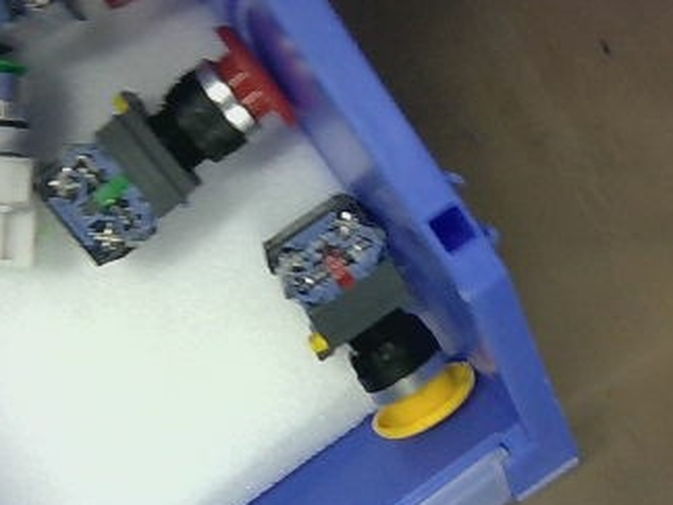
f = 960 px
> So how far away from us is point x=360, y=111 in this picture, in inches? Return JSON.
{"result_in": 8.7}
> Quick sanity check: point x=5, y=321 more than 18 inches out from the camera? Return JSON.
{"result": false}
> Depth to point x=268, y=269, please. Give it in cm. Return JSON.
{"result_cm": 33.7}
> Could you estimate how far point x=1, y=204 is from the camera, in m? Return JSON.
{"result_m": 0.290}
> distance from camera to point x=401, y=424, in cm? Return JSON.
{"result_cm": 31.3}
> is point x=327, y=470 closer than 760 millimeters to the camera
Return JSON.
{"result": true}
